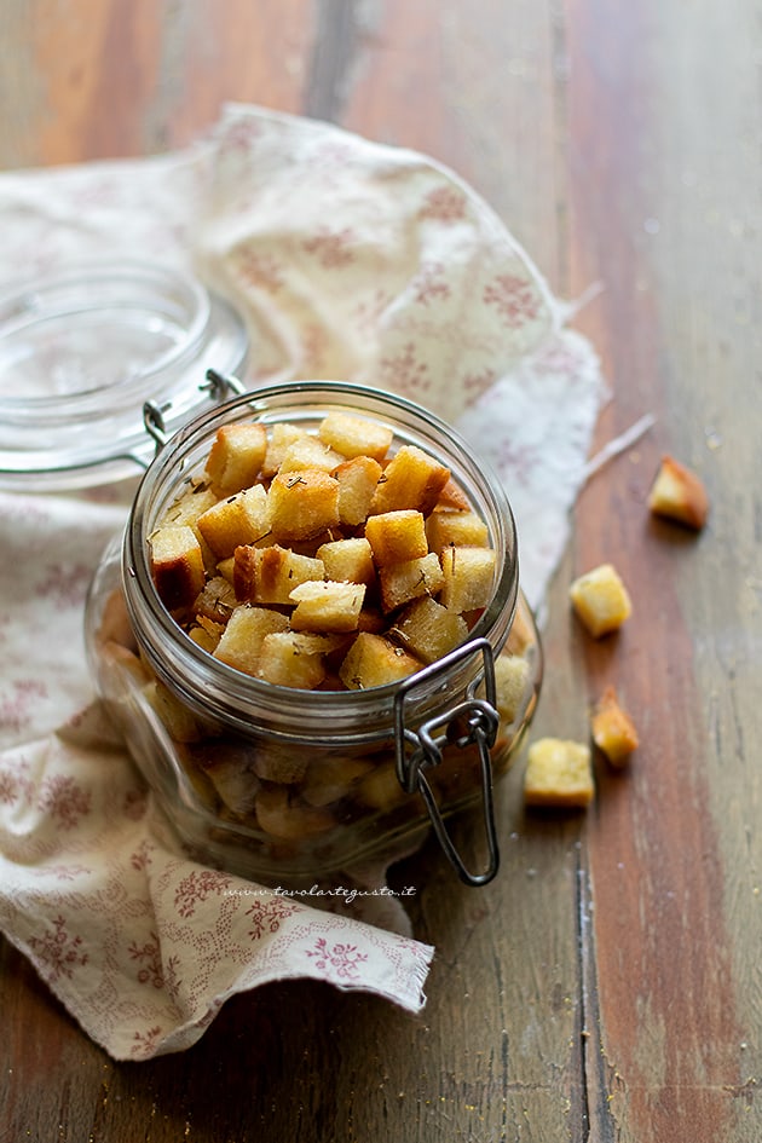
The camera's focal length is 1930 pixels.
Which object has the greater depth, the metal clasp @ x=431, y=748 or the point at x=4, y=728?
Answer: point at x=4, y=728
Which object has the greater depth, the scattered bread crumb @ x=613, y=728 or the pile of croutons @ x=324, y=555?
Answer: scattered bread crumb
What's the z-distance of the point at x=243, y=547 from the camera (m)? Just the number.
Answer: 0.465
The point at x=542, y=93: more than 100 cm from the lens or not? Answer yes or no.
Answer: no
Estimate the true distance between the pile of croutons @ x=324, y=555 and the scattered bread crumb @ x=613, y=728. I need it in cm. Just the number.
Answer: 11.5
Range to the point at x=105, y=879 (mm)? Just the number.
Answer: 508
